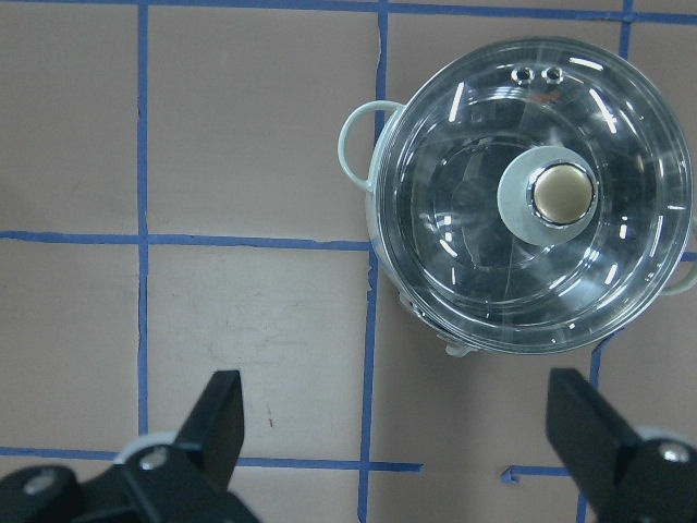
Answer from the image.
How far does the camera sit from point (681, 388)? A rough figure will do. Estimated at 53 centimetres.
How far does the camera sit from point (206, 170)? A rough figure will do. Estimated at 52 centimetres.
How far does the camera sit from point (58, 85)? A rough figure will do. Estimated at 51 centimetres.
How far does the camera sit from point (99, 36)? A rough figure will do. Estimated at 51 centimetres.
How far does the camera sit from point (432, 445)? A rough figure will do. Estimated at 53 centimetres.
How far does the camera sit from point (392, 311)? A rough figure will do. Estimated at 52 centimetres.
